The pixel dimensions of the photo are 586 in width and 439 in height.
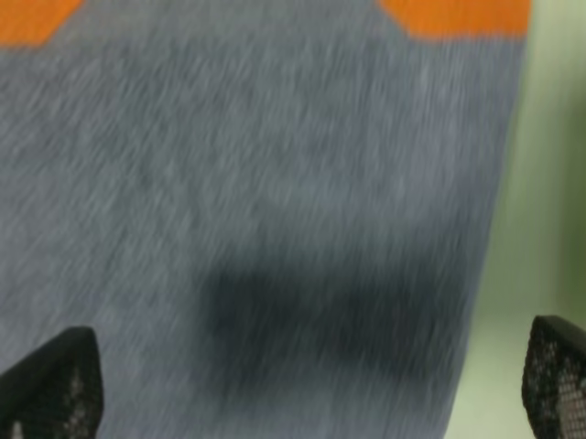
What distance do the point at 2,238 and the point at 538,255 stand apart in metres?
0.187

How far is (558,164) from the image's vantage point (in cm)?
20.4

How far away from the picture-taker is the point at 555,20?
187mm

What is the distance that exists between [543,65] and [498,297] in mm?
85

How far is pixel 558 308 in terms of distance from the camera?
21.6 cm

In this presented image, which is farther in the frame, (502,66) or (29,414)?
(502,66)

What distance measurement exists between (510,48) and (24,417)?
0.573ft

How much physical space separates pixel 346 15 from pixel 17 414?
0.141m

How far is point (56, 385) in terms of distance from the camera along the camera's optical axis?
0.104 meters

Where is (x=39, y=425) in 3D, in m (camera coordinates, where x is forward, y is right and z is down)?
(0.099, -0.045, 0.036)

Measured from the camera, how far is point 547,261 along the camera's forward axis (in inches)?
8.34

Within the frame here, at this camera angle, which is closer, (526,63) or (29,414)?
(29,414)

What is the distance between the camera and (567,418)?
11.3 centimetres

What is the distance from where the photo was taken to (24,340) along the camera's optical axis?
0.610ft

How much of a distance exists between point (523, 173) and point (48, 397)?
169mm

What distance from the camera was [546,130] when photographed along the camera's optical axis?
0.199m

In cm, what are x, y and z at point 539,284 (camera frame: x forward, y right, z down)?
(21.3, 9.3, 2.4)

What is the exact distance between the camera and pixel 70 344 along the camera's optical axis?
110 mm

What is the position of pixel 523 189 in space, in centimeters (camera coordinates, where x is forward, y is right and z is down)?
(20.4, 8.3, -1.1)
